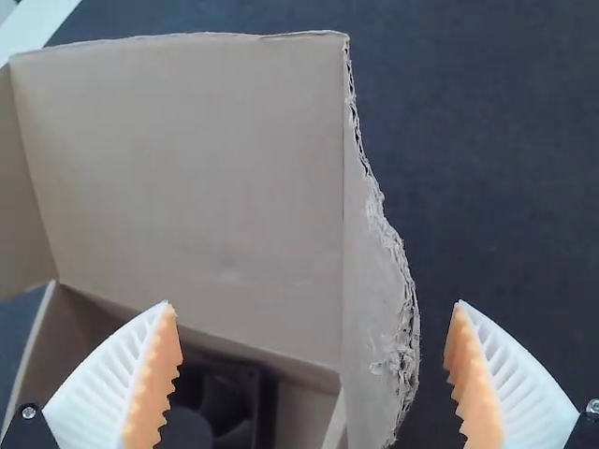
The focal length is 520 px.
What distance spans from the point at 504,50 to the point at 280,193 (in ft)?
0.957

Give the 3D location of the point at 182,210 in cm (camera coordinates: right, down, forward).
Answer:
(-4.9, -1.0, 19.9)

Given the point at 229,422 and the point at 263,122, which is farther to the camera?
the point at 229,422

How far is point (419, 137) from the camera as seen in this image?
1.141 feet

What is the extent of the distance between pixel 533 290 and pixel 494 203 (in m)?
0.064

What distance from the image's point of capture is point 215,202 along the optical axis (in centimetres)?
19.0

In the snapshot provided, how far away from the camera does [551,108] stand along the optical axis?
332 mm

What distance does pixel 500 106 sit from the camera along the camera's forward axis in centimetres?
34.4

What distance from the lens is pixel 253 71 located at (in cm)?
15.3

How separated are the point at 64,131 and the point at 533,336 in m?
0.267

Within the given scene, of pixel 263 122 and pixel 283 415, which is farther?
pixel 283 415

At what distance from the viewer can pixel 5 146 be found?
0.199 meters

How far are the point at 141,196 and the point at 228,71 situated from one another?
7.3 centimetres

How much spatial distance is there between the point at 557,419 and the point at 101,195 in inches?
7.69

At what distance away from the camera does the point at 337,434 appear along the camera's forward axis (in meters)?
0.184

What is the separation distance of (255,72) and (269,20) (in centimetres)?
33.6

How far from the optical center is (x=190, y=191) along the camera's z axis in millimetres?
191

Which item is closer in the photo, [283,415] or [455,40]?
[283,415]

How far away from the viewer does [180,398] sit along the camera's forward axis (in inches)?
10.88

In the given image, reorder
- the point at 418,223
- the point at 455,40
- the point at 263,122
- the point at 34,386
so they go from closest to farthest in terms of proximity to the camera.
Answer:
the point at 263,122, the point at 34,386, the point at 418,223, the point at 455,40

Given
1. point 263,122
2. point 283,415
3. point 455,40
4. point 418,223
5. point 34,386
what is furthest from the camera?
point 455,40

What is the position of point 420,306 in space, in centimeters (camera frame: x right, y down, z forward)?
(6.7, 4.1, 29.4)

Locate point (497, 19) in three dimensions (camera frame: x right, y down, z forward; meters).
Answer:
(0.168, -0.191, 0.386)
